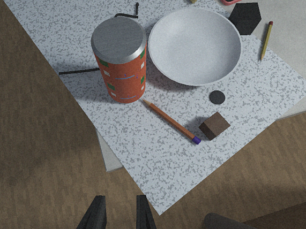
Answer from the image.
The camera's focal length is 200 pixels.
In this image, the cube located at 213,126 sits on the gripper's right.
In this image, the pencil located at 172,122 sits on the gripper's right.
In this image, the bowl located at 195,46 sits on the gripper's right.
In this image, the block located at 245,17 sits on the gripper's right.
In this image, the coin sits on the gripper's right.
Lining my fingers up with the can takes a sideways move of 9 millimeters left.
